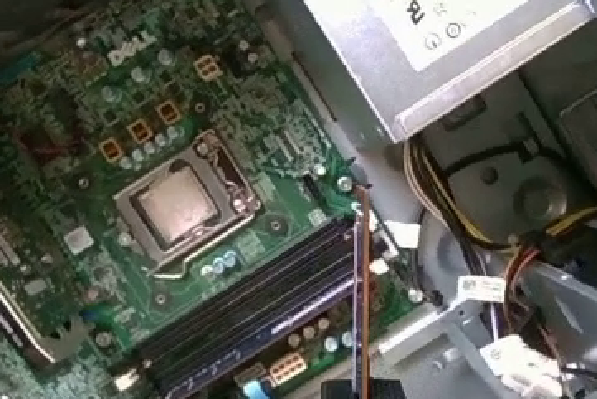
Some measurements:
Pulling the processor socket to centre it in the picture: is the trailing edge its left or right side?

Left

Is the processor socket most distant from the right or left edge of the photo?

Right

